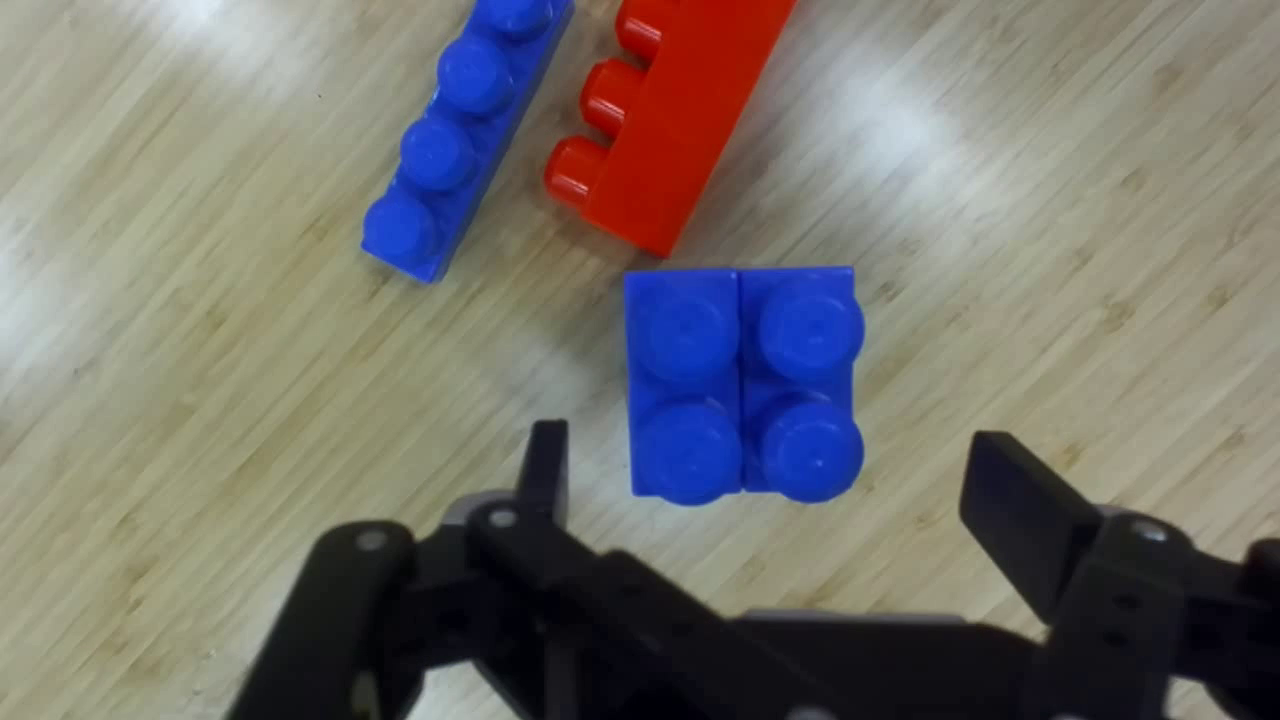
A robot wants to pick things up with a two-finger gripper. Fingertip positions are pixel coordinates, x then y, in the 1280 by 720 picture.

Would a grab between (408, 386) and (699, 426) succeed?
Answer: No

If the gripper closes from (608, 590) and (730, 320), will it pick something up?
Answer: No

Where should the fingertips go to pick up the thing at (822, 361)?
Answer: [[588, 381], [877, 367]]

